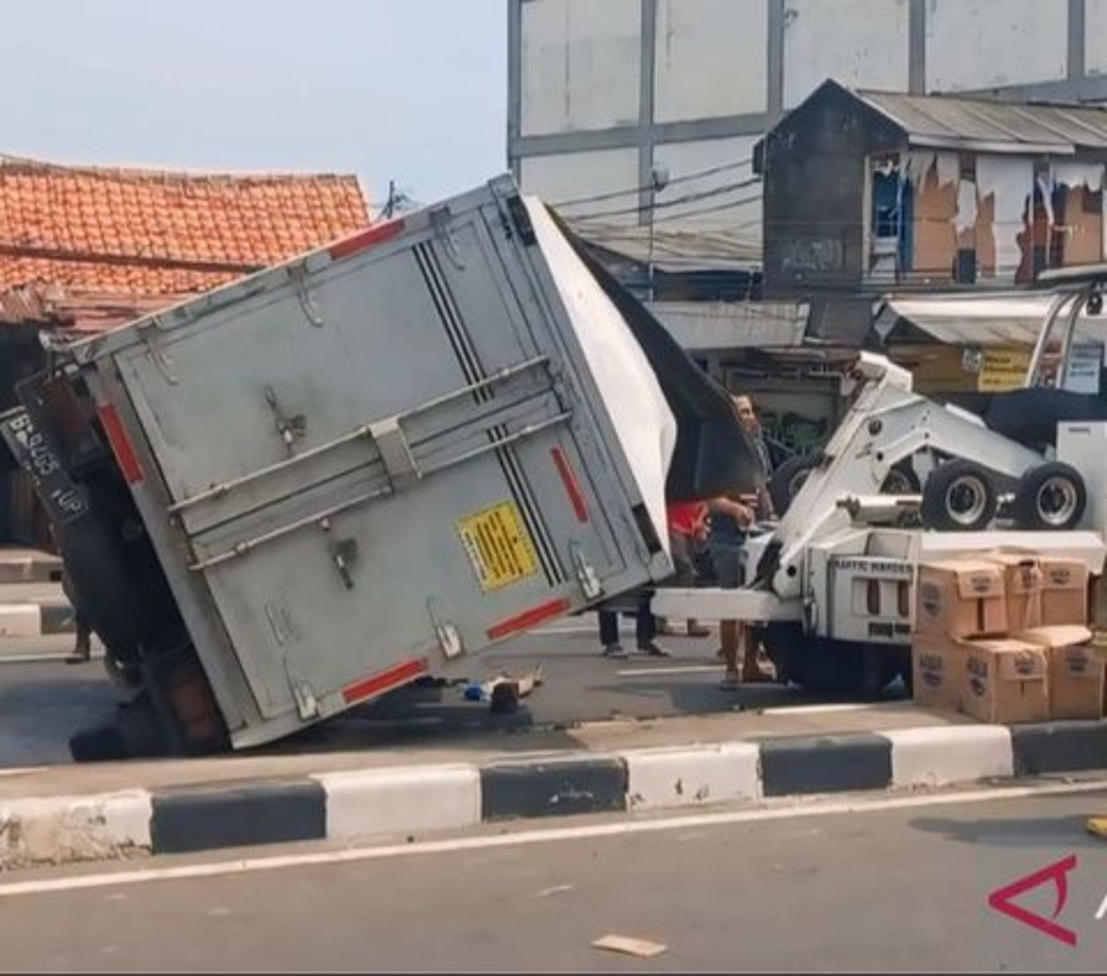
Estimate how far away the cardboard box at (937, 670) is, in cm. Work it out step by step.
Edges: (937, 638), (937, 710)
Actual size ≈ 32.6 cm
Apparent size = 710 − 638 = 72 px
Focal length ≈ 1960 px
Depth = focal length × actual size ÷ apparent size = 1960 × 32.6 ÷ 72 = 887.4 cm
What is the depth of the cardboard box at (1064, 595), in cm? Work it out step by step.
Edges: (1064, 557), (1064, 625)
Actual size ≈ 31.5 cm
Apparent size = 625 − 557 = 68 px
Depth = focal length × actual size ÷ apparent size = 1960 × 31.5 ÷ 68 = 907.9 cm
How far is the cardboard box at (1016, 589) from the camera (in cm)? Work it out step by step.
Edges: (1000, 552), (1019, 633)
Actual size ≈ 37.9 cm
Apparent size = √((1019 − 1000)² + (633 − 552)²) = 83 px
Depth = focal length × actual size ÷ apparent size = 1960 × 37.9 ÷ 83 = 895.0 cm
